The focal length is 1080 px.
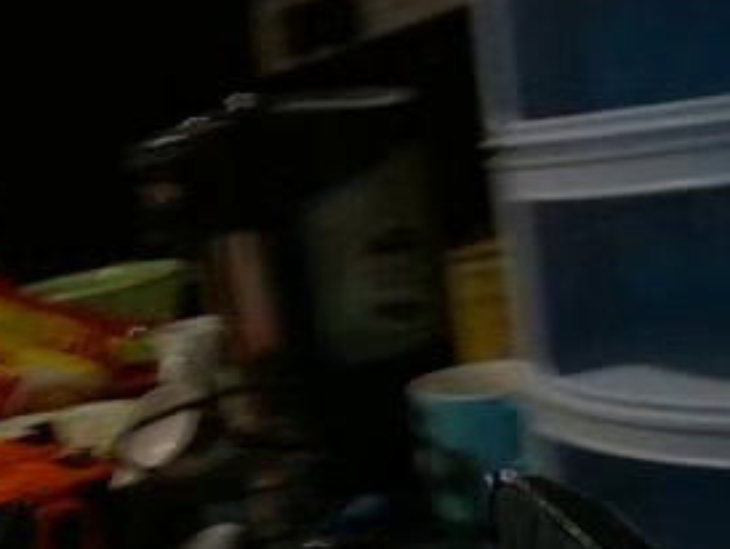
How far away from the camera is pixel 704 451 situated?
45.2cm

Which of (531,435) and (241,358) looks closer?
(531,435)

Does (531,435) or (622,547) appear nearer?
(622,547)

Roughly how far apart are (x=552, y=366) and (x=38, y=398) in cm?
59.6

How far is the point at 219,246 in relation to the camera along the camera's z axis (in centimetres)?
74.9

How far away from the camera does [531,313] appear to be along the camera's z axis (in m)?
0.51

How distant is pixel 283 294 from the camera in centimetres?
75.2

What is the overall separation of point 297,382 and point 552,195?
1.043 ft

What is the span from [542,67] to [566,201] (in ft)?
0.19

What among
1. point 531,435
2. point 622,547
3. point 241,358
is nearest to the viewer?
point 622,547

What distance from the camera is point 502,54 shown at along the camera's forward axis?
0.50 meters

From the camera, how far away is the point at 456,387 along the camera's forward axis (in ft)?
2.30

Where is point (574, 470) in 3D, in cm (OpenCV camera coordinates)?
(9.4, 9.1, 51.2)

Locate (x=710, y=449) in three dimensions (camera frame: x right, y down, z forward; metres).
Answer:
(0.135, 0.071, 0.452)

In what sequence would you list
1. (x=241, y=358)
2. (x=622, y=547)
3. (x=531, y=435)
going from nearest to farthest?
(x=622, y=547) → (x=531, y=435) → (x=241, y=358)

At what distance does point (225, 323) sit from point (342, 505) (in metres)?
0.16

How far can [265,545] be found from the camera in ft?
2.17

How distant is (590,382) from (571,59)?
5.48 inches

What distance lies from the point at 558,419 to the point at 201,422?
1.276ft

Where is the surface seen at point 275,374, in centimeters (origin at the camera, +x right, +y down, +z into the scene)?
(-6.4, 7.1, 75.6)

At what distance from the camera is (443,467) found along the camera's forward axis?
2.269 ft

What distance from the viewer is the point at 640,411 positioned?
1.533 feet
